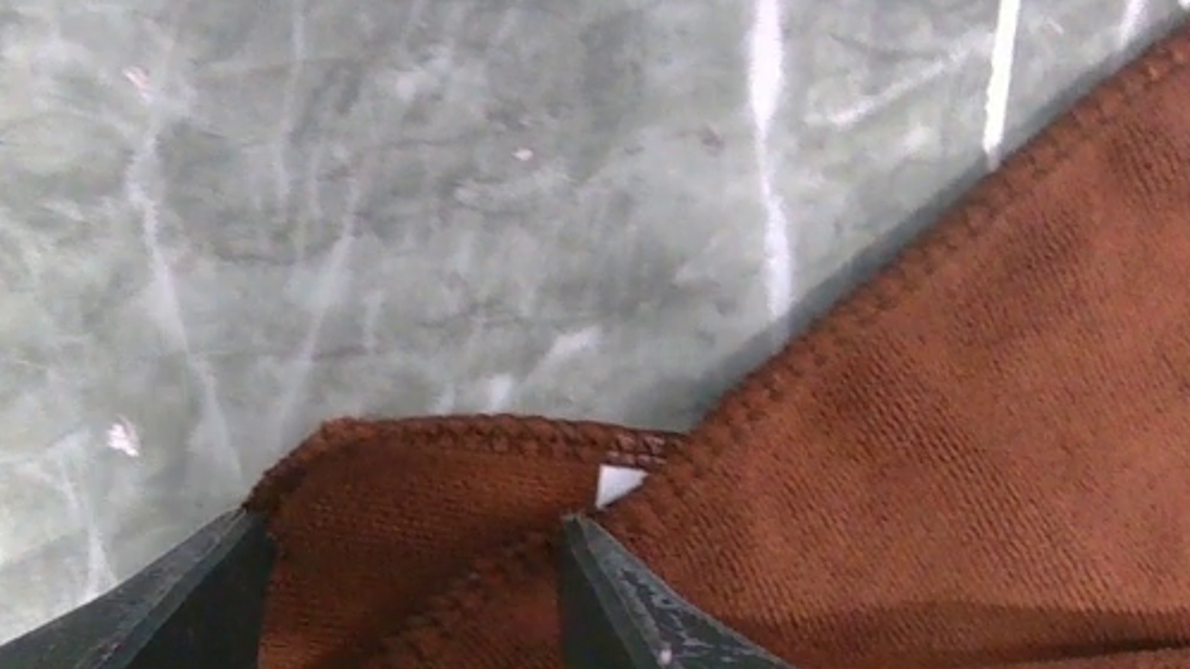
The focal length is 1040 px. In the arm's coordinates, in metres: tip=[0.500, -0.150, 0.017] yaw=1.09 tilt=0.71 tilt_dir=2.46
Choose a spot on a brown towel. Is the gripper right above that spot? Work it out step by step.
Brown towel: pixel (1066, 502)
Going straight down, the gripper lands at: (401, 522)
Offset right in the picture ≈ 0.112 m
Offset up in the picture ≈ -0.001 m
Picture right, in the arm's axes = (cos(yaw), sin(yaw)) = (cos(1.09), sin(1.09)) = (0.462, 0.887)
Picture up, in the arm's axes = (-sin(yaw), cos(yaw)) = (-0.887, 0.462)
Move = offset right × picture right + offset up × picture up = 0.112 × (0.462, 0.887) + (-0.001) × (-0.887, 0.462) = (0.053, 0.099) m
Target = tip + move = (0.500, -0.150) + (0.053, 0.099) = (0.553, -0.051) m
Distance to move = √(0.053² + 0.099²) = 0.112 m
Lined up (within 0.02 m)? 0.112 ≥ 0.02, so no
